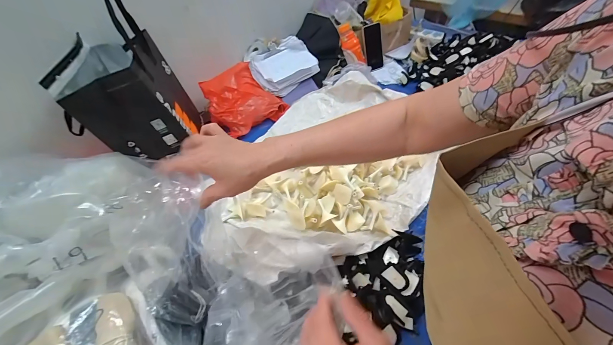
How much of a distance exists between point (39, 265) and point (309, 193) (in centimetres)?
53.1

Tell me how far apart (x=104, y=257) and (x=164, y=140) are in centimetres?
31.0

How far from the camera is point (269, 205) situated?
69.9 centimetres

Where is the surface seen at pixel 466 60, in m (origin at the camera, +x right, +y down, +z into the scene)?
(0.556, -0.388, 0.911)

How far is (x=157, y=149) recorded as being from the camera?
2.206 feet

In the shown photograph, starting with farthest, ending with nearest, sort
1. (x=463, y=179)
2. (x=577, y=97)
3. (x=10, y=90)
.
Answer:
1. (x=10, y=90)
2. (x=463, y=179)
3. (x=577, y=97)

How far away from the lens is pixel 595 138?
0.507 ft

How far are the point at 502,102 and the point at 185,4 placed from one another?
3.027 feet

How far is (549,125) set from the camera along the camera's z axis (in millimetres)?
209

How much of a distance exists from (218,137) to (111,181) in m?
0.313

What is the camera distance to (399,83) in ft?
3.228

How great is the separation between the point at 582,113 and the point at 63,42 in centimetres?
145.1

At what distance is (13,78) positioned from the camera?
1.104 metres

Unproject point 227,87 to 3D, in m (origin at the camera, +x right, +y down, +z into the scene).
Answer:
(-0.254, -0.272, 0.838)

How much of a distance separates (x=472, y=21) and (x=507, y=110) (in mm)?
1298

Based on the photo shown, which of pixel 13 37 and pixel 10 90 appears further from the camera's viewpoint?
pixel 10 90

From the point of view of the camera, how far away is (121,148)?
63.6cm

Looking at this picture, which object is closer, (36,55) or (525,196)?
(525,196)

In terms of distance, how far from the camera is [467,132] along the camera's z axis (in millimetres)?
312

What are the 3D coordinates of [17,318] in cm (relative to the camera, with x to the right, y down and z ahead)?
(-43.4, 21.9, 39.4)

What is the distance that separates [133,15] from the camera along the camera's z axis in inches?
32.61

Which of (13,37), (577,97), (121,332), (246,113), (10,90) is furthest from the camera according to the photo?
(10,90)

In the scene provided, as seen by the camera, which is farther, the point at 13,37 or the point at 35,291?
the point at 13,37
